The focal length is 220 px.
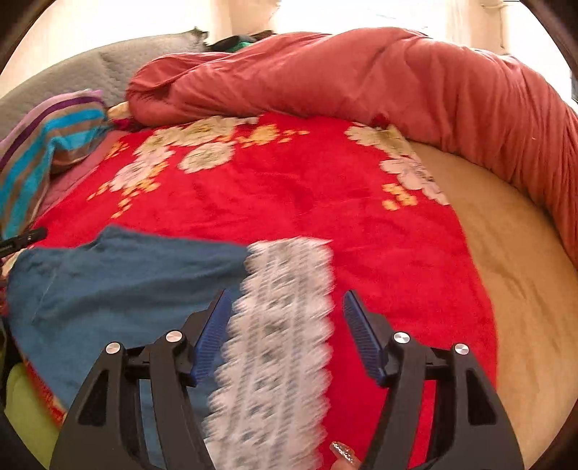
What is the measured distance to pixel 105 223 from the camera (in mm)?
273

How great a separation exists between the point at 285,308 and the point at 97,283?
0.219 meters

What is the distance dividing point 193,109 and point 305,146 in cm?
43.9

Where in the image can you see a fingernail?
[343, 452]

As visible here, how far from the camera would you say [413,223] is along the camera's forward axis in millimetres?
212

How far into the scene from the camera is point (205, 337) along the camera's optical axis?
0.251 ft

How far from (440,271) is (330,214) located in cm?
13.0

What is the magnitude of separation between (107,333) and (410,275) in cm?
27.7

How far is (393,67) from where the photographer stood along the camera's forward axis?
0.346 meters

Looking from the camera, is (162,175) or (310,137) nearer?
(162,175)

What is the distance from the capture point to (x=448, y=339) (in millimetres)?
123

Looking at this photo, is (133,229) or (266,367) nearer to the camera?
(266,367)

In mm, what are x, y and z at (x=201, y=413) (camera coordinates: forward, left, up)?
(105, 56, -116)

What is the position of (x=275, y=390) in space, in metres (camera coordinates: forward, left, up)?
(0.111, 0.007, -0.091)

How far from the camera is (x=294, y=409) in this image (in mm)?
98

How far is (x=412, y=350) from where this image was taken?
2.46 inches

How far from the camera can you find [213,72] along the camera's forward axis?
490 mm

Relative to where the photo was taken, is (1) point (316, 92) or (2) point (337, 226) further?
(1) point (316, 92)
